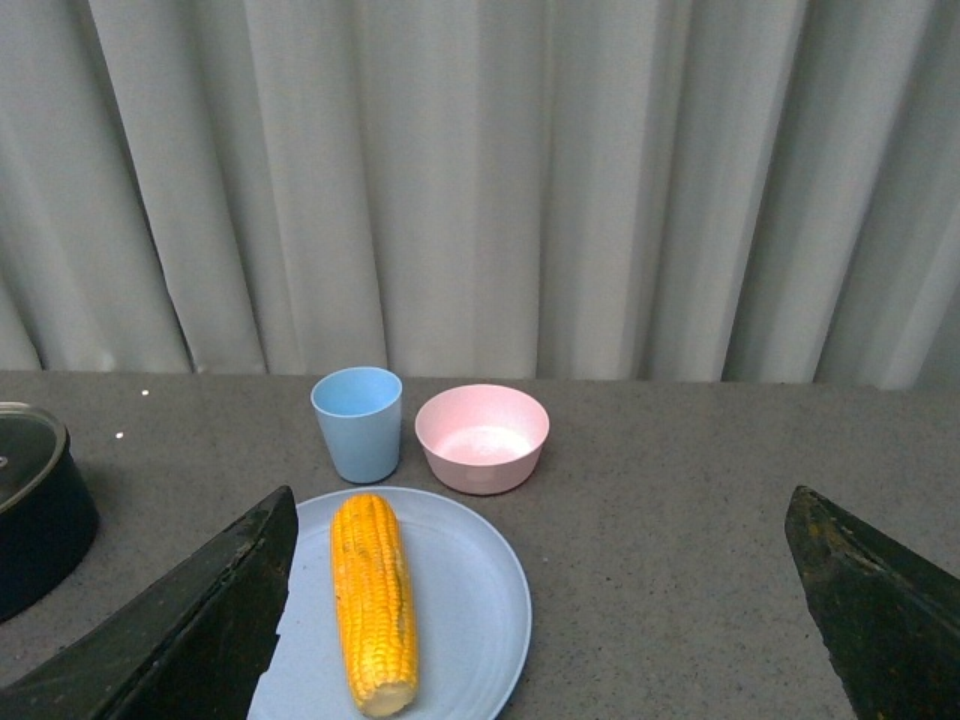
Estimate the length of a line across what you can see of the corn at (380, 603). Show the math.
True size: about 4.8 cm
Edge pixels: (337, 609), (413, 599)
Size in pixels = sqrt((413 - 337)^2 + (609 - 599)^2) = 77 px
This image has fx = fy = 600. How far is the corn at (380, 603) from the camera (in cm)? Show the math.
Depth = focal length * true size / size in pixels = 600 * 4.8 / 77 = 37.4 cm
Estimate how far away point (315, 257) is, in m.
0.60
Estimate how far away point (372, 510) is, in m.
0.44
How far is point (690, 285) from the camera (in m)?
0.64
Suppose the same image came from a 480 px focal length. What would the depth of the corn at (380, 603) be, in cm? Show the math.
Depth = focal length * true size / size in pixels = 480 * 4.8 / 77 = 29.9 cm
